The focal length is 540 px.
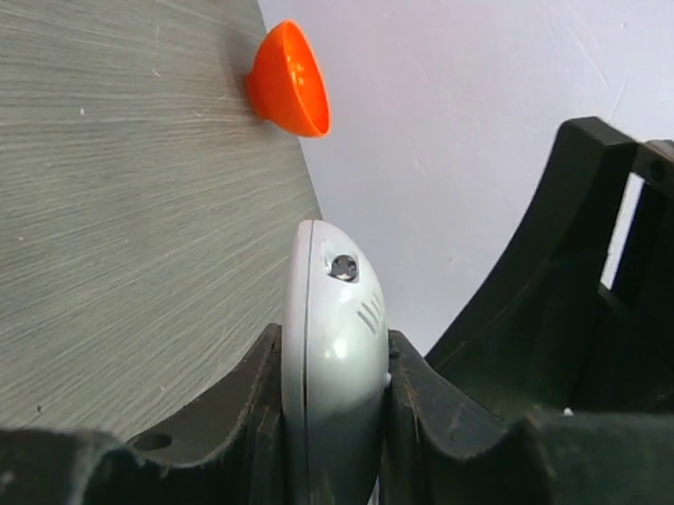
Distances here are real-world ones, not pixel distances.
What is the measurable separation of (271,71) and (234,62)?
0.044 m

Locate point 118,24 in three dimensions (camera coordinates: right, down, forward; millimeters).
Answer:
(-138, -144, 348)

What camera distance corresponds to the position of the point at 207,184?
41.0 centimetres

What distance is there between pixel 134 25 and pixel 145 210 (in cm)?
13.3

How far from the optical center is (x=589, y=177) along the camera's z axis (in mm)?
135

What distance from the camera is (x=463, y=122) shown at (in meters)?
0.646

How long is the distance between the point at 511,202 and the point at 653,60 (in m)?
0.213

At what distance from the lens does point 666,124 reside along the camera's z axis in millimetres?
605

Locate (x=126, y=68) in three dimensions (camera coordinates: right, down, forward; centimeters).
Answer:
(-13.2, -11.5, 34.6)

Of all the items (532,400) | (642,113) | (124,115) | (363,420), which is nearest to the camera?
(363,420)

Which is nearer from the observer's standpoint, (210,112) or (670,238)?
(670,238)

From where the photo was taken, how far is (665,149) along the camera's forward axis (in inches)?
5.39

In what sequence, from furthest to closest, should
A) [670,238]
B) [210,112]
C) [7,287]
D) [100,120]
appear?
[210,112] → [100,120] → [7,287] → [670,238]

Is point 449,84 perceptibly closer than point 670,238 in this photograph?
No

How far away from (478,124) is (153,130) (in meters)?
0.410

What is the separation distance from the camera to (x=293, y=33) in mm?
534

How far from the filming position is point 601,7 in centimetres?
58.8

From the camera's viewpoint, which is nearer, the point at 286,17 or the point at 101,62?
the point at 101,62

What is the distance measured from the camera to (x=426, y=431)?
76 mm

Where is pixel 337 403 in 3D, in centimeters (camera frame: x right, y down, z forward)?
(0.0, 2.5, 9.0)

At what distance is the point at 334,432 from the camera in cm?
9.1

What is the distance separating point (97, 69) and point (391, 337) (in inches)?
10.67

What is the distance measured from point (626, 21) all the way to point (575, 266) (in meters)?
0.568
